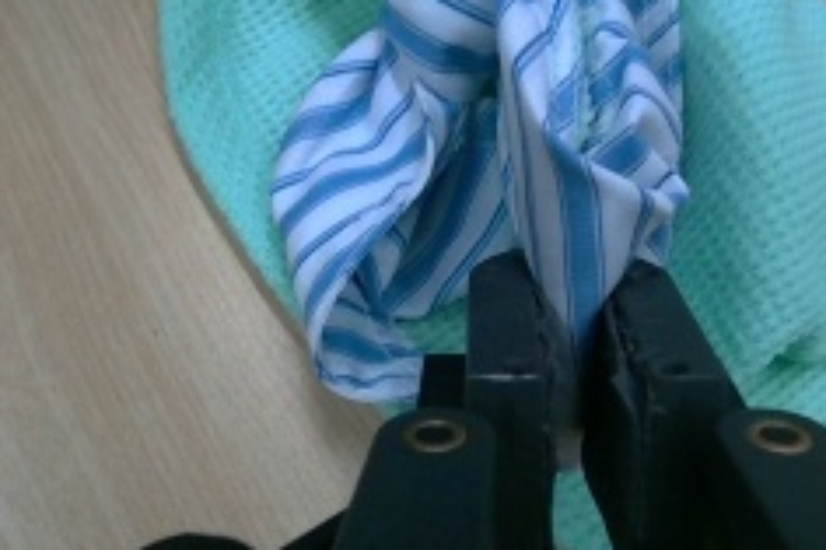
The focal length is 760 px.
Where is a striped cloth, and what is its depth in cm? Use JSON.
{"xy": [481, 138], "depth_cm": 10.6}
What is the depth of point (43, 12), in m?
0.142
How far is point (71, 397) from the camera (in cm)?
11.8
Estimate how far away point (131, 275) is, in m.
0.126
